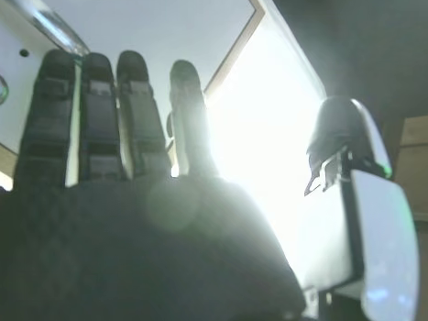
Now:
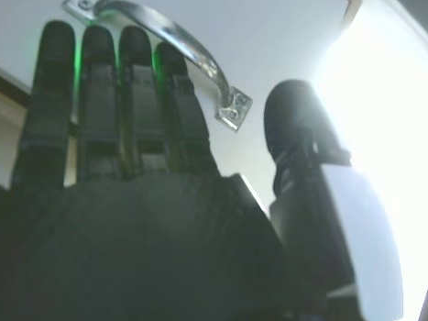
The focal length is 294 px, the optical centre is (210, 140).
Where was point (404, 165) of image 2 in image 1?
[281, 170]
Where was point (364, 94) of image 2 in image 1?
[255, 103]
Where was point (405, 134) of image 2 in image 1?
[284, 143]
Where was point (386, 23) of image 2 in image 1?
[278, 43]
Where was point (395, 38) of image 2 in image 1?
[284, 58]
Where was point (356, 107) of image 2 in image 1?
[247, 113]
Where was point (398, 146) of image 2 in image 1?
[278, 153]
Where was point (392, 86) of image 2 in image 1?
[278, 100]
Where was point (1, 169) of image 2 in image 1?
out of view
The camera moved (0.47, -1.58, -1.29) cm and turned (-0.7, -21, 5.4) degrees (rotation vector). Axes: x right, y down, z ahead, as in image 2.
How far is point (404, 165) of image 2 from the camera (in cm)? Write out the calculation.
In image 1: (281, 170)
Lens distortion: too large to triangulate
Estimated depth ≈ 56.8 cm
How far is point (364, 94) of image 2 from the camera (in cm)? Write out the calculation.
In image 1: (255, 103)
Lens distortion: small
Corrected for the turn = (255, 103) rotated by (0.7, 21, -5.4) degrees = (373, 84)
Disparity in y = 84 - 94 = -10 px
Pixels from centre = 84 - 140 = -56 px
Depth = (focal length * move down - pixels from centre * move ahead) / disparity = (294 * (-1.58) - (-56) * (-1.29)) / (-10) = (-464.52 - 72.24) / (-10) = -536.76 / (-10) = 53.7 cm
